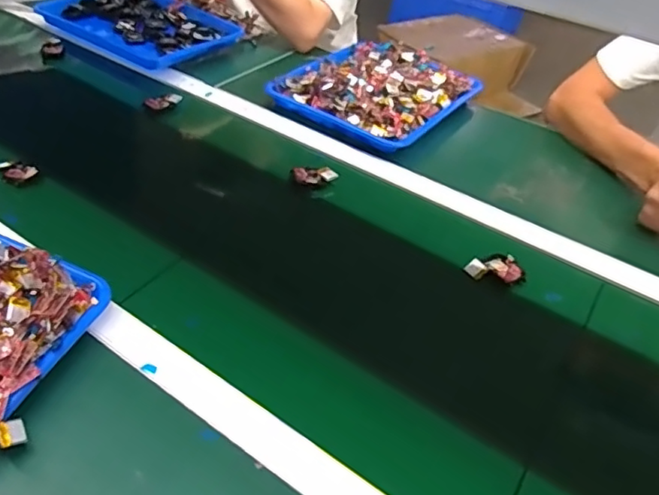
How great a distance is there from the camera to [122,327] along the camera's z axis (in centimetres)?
52.0

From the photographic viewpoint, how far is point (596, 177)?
883 millimetres

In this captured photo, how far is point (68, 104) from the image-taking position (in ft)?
5.944

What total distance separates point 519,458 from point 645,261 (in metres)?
0.409

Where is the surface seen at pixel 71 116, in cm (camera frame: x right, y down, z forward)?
(-86.7, -44.2, 184.8)

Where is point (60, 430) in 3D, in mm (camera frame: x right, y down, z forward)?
(-215, 147, 443)

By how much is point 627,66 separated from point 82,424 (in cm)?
89.7

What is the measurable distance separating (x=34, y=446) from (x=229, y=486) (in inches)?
6.11

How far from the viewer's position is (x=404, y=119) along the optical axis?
870mm

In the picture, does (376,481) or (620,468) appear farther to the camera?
(620,468)

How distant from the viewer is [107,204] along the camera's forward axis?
216.2 cm

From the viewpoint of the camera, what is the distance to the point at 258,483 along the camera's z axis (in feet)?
1.477

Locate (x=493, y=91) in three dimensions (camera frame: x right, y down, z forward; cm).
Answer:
(63.2, -62.2, 246.3)

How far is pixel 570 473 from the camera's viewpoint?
1034 millimetres

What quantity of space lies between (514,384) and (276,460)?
63.1cm

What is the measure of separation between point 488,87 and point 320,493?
2215mm

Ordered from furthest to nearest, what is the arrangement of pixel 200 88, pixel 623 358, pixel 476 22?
pixel 476 22 → pixel 623 358 → pixel 200 88

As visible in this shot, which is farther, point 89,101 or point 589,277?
point 89,101

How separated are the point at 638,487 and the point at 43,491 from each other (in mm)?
938

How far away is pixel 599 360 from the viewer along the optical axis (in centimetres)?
101.4

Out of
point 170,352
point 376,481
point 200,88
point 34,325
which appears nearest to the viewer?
point 34,325

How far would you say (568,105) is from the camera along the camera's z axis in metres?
0.935

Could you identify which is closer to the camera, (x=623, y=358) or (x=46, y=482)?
(x=46, y=482)
